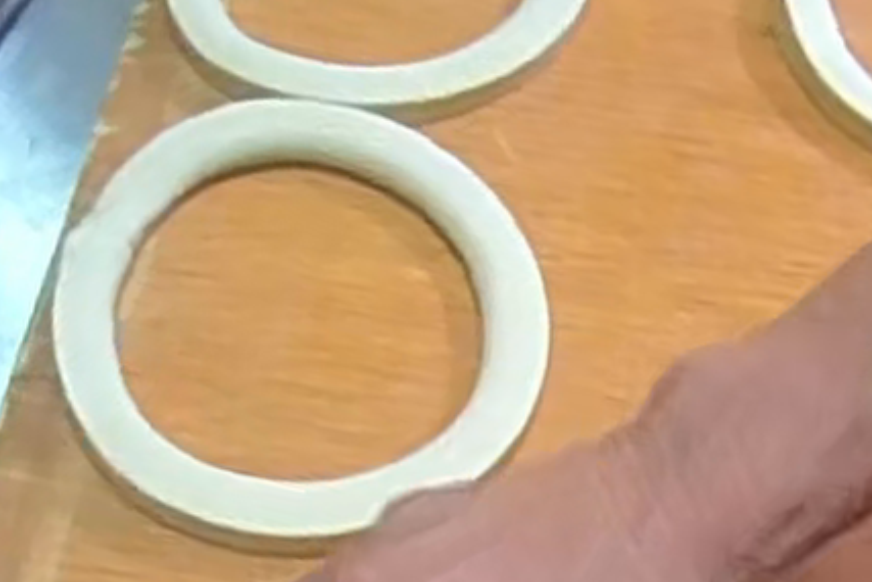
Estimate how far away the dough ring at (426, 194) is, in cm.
48.4
